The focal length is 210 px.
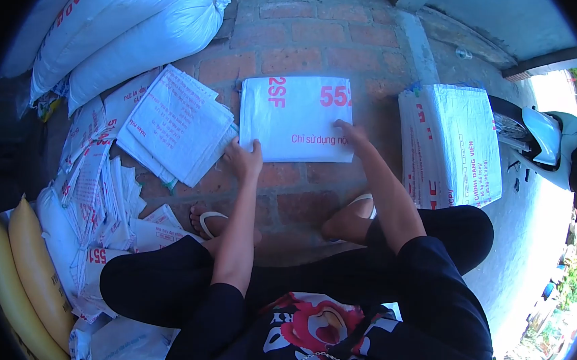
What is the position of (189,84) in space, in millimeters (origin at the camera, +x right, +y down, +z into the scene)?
(-325, -318, 573)

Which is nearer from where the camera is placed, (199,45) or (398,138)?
(199,45)

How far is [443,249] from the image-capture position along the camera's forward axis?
9.79 inches

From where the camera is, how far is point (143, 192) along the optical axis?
0.654m

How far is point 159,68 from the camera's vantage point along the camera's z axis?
57.4 centimetres

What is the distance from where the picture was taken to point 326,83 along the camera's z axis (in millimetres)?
589

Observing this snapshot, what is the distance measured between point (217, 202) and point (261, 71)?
46.0 centimetres

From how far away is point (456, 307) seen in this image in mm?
149

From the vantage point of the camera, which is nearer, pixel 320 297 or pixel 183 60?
pixel 320 297

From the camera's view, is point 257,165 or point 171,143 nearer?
point 257,165

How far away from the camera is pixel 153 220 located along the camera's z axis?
0.634 m

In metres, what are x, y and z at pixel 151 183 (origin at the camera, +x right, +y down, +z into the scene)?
(-0.509, 0.007, 0.649)

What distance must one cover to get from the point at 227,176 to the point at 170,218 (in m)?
0.262

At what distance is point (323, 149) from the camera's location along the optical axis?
60.3 cm

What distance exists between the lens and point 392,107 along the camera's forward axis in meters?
0.628

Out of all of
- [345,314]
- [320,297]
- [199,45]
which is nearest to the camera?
[345,314]

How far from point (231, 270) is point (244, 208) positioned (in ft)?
0.473

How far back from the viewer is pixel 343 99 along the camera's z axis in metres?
0.585

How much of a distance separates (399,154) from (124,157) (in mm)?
1037

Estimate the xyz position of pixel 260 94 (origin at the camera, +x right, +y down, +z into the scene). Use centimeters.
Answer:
(-8.6, -26.1, 59.0)

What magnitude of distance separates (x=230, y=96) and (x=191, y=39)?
0.241 m

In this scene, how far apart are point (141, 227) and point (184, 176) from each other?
27.6 cm

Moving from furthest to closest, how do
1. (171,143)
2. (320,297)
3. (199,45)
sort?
(171,143) > (199,45) > (320,297)
